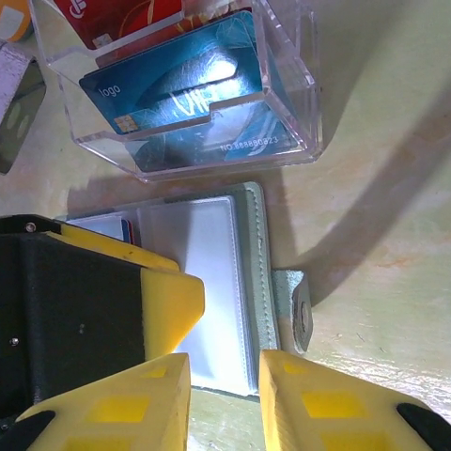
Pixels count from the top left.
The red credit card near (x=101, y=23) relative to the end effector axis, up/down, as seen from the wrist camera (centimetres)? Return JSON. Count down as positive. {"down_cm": -8.6}
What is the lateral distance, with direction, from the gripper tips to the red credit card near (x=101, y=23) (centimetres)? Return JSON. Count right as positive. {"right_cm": -5.1}
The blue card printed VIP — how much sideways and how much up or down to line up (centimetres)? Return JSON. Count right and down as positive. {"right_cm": -1.7, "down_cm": -6.3}
